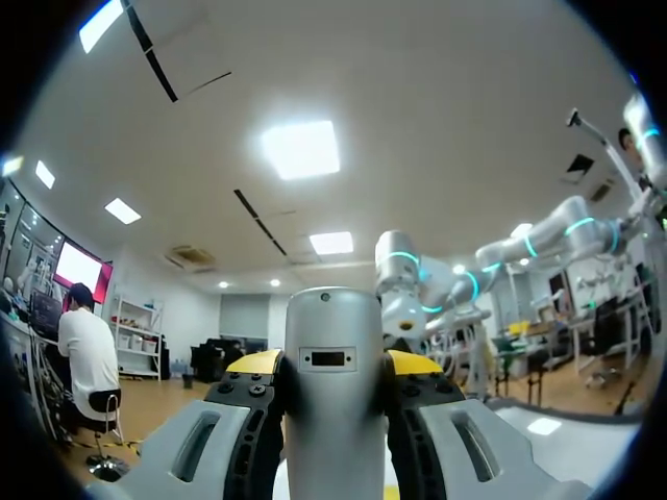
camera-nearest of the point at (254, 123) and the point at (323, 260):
The point at (254, 123)
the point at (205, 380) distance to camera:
3.95 m
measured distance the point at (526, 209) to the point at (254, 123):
3.77 m
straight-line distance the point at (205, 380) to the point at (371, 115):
5.85 m
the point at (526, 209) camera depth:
2.46 m
